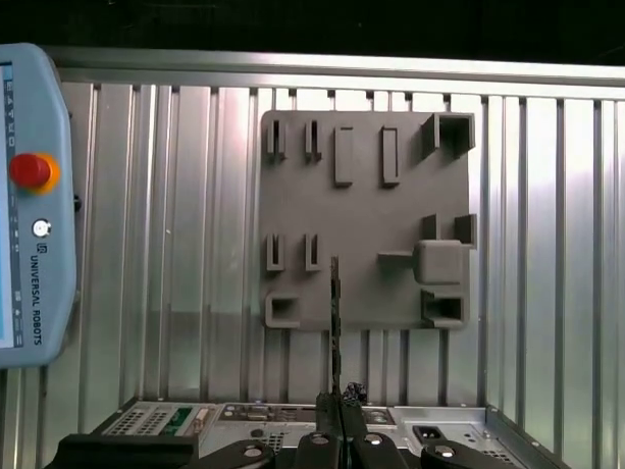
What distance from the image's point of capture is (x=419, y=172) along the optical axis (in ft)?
1.321

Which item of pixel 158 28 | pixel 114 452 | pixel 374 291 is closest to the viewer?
pixel 114 452

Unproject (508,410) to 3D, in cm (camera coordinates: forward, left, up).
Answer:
(40.0, -19.7, -17.7)

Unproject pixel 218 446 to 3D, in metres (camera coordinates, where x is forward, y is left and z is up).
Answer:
(0.300, 0.071, -0.160)

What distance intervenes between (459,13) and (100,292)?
50.08 inches

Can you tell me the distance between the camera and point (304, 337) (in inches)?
15.69

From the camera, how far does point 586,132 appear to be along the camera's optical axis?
16.39 inches

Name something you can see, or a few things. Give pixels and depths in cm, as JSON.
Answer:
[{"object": "teach pendant", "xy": [22, 247], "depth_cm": 35.6}]

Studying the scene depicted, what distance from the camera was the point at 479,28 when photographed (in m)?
1.215

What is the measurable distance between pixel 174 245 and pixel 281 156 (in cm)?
13.7

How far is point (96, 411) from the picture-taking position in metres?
0.390

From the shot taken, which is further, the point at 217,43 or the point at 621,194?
the point at 217,43

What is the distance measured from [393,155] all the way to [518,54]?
1086 mm

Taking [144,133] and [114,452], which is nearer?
[114,452]

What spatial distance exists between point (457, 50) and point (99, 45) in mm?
1059

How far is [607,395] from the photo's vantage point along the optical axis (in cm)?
40.3

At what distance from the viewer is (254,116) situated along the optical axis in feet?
1.340

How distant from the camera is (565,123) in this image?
416mm
